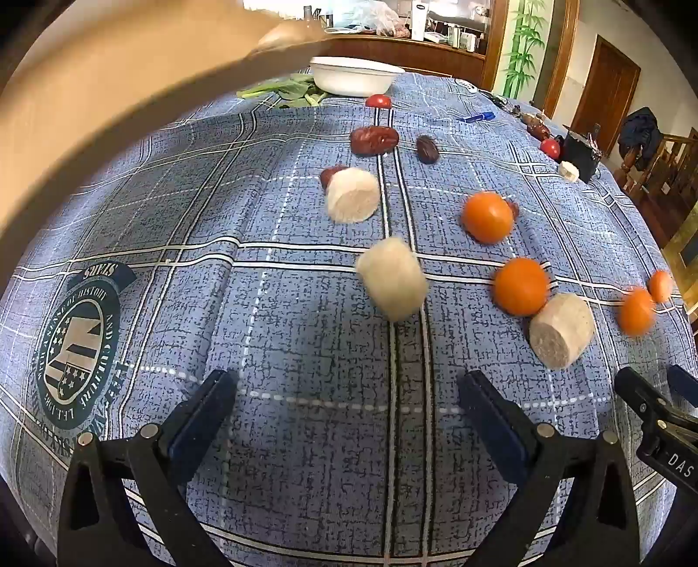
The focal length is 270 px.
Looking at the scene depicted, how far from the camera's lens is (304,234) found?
160mm

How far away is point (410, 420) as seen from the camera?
102 mm

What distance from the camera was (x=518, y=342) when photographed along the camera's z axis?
0.391ft

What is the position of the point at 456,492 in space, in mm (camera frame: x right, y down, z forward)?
(45, 83, 82)

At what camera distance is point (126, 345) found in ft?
0.381

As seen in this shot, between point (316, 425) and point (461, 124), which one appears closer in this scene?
point (316, 425)

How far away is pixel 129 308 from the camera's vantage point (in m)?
0.130

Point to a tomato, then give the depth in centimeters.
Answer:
(377, 101), 26.4 centimeters

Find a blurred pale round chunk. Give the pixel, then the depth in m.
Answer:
(391, 277), 0.107 m

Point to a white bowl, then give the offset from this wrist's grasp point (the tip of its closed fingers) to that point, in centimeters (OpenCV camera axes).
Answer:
(354,73), offset (0.9, -32.4, 13.5)

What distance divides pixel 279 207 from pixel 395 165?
0.105m

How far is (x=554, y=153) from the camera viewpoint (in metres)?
0.237

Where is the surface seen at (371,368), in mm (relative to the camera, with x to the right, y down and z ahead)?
(10, 33, 116)

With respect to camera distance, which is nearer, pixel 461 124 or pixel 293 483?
pixel 293 483

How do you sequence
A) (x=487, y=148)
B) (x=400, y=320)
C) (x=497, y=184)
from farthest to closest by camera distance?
1. (x=487, y=148)
2. (x=497, y=184)
3. (x=400, y=320)

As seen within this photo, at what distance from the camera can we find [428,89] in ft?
1.185

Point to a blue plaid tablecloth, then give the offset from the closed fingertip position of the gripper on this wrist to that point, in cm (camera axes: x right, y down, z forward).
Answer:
(284, 348), offset (-2.9, -0.9, -1.0)

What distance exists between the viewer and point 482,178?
0.667ft

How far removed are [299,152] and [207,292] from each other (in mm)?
153

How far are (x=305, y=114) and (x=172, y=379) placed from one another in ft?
0.962

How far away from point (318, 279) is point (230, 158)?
0.177 metres
